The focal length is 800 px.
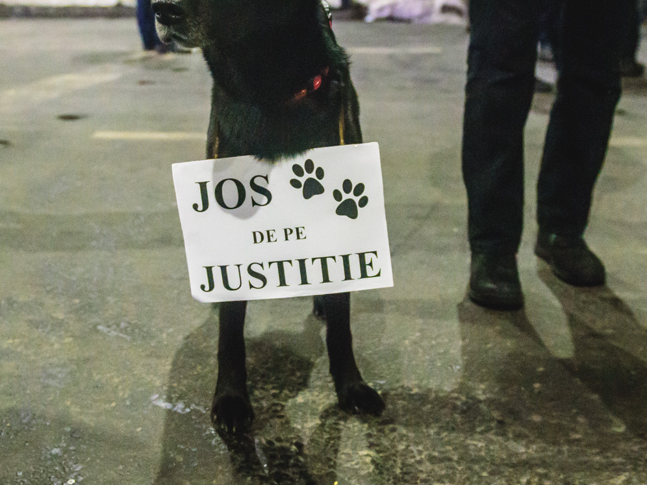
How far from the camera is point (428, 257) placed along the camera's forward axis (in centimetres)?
277

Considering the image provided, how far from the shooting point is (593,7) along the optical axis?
2.34 m

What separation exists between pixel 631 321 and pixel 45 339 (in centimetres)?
164

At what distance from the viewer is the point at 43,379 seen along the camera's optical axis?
6.36ft

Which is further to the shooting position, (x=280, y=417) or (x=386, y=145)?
(x=386, y=145)

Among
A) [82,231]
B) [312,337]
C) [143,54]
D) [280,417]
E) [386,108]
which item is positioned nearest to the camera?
[280,417]

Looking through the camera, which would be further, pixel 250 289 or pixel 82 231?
pixel 82 231

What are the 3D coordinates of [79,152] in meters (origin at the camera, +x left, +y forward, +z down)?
(1.24, 3.97, -0.46)

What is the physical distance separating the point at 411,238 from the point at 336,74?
1351 millimetres

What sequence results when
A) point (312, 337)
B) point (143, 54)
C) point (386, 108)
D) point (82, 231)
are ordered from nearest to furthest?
point (312, 337) → point (82, 231) → point (386, 108) → point (143, 54)

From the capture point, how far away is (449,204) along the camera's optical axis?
3337 millimetres

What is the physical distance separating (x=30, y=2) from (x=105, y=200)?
9469 millimetres

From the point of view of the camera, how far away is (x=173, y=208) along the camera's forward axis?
3236mm

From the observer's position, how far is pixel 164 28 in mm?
1481

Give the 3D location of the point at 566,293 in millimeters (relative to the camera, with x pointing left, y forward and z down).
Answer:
(-749, 2511, 157)

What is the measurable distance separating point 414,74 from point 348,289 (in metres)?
4.93

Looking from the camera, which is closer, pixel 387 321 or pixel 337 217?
pixel 337 217

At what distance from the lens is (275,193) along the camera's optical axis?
64.2 inches

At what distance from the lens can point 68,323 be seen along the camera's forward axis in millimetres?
2236

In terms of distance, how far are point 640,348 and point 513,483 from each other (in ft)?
2.52

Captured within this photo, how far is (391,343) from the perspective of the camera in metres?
2.16

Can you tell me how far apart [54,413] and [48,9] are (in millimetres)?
10821

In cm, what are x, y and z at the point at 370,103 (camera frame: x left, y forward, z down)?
(-30, 521, -92)
